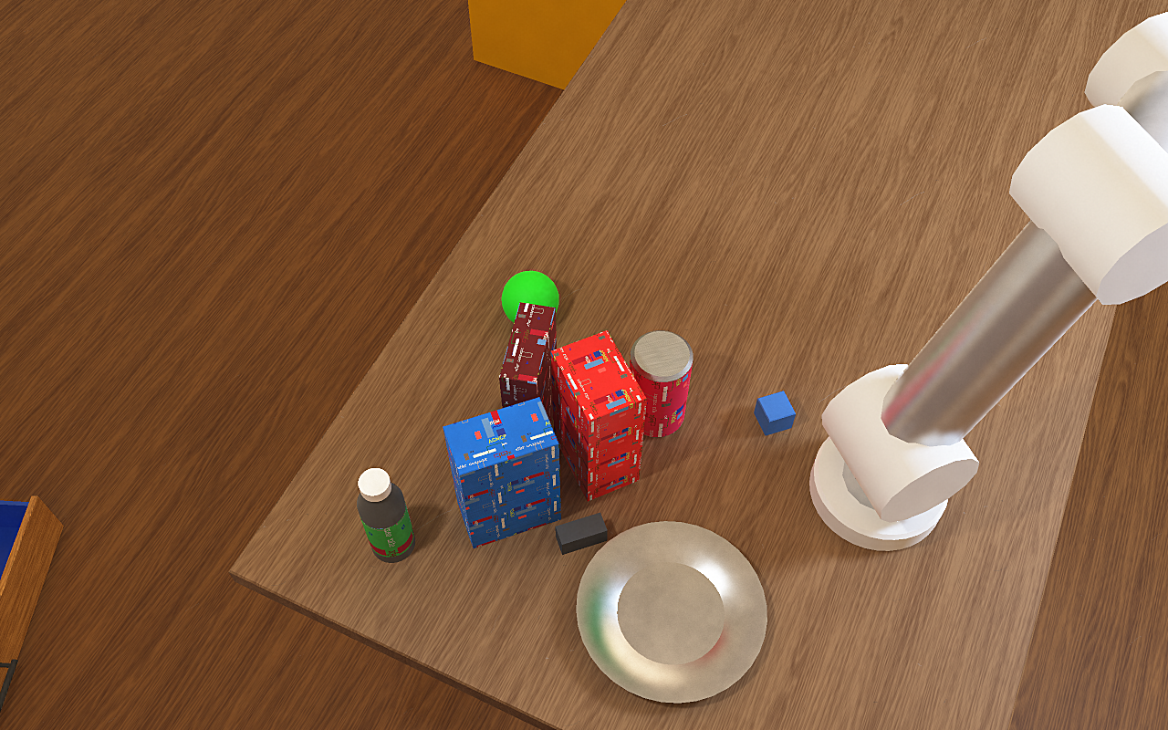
If I'm looking through this camera, how far away is the cube at pixel (774, 412)?
1.23 metres.
Please give distance of the box at pixel (505, 471) from the ball at pixel (528, 292).
0.29 metres.
Could you work out the distance between the spot at pixel (634, 528) and the can at pixel (662, 379)?
0.16 metres.
Tell me how far into the scene the spot at pixel (877, 207) sits, measured from the camera.
1.45 metres.
The can at pixel (662, 379) is how far from the camera?
1.15 metres.
Distance from camera to the spot at pixel (235, 311): does it exceed 6 metres? Yes or no?
No.
Give me the direct distance from the spot at pixel (635, 432) to the spot at pixel (235, 311).
1.59 metres.
Which object lies further away from the lens, the box at pixel (505, 471) or the ball at pixel (528, 292)?
The ball.
